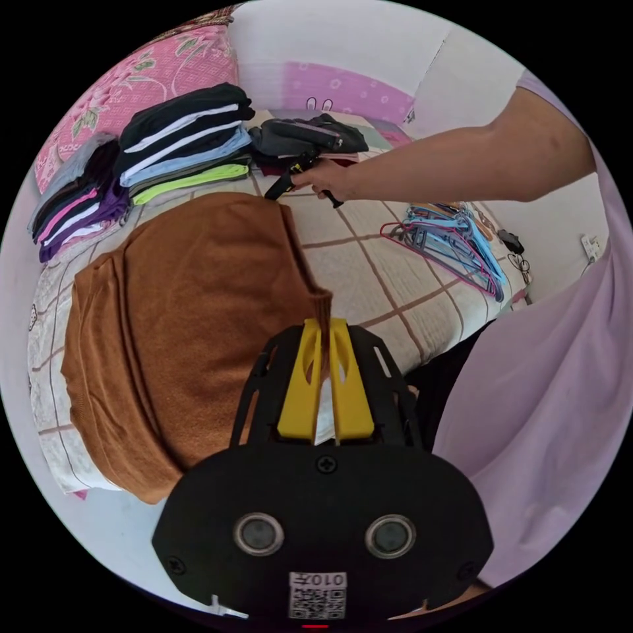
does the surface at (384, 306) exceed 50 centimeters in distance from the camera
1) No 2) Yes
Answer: 1)
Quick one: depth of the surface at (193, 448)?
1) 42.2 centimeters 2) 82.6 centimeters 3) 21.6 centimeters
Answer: 3)
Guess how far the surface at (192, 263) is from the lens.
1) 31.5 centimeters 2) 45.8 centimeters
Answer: 1)
